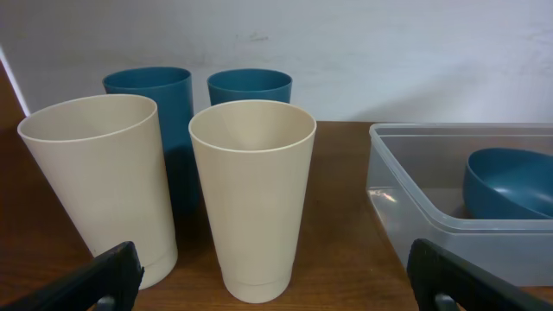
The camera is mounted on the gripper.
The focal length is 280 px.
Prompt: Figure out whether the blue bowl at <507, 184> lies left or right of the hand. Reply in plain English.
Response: Right, judging by the image.

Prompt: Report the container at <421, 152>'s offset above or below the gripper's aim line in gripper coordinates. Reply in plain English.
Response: For the arm to point straight at the container at <421, 152>, its up/down shift in the gripper's own frame is 9.3 centimetres down.

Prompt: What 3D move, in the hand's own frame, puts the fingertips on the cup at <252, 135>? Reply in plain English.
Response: In the end effector's own frame, reaching the cup at <252, 135> takes a move of 2.2 centimetres left, 2.2 centimetres down and 16.4 centimetres forward.

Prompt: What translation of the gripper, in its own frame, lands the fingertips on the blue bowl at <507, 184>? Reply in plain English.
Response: You'd move 32.1 centimetres right, 13.3 centimetres down and 26.0 centimetres forward.

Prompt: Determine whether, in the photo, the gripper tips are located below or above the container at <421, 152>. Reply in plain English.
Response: The gripper tips appear below the container at <421, 152> in the photo.

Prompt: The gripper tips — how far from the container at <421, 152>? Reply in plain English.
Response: Approximately 35.5 centimetres.

